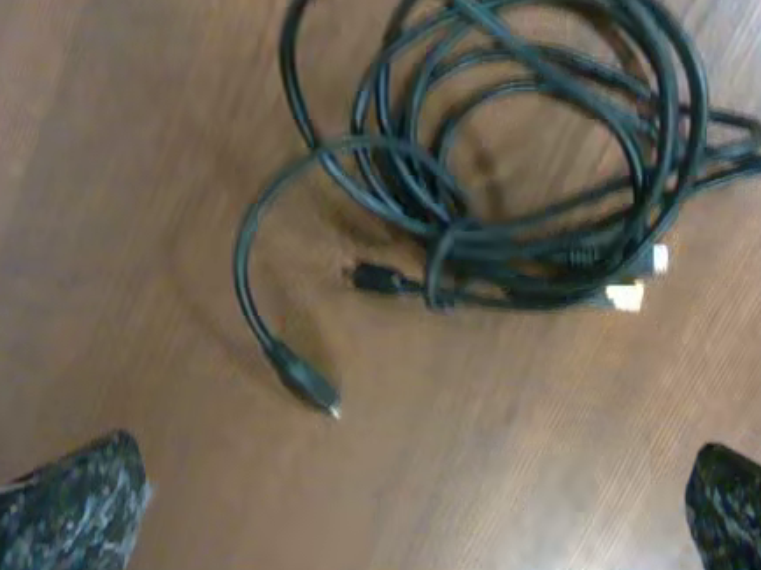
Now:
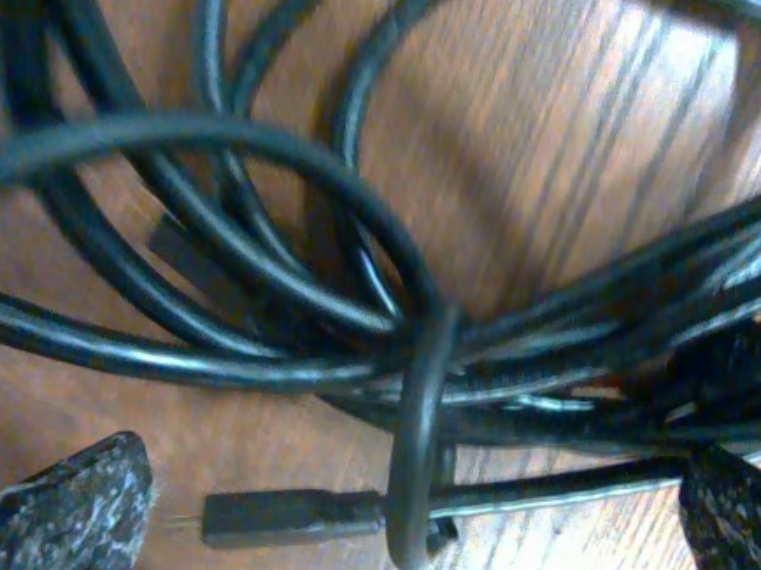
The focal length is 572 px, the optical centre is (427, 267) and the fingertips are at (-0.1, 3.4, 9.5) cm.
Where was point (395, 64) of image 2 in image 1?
[469, 122]
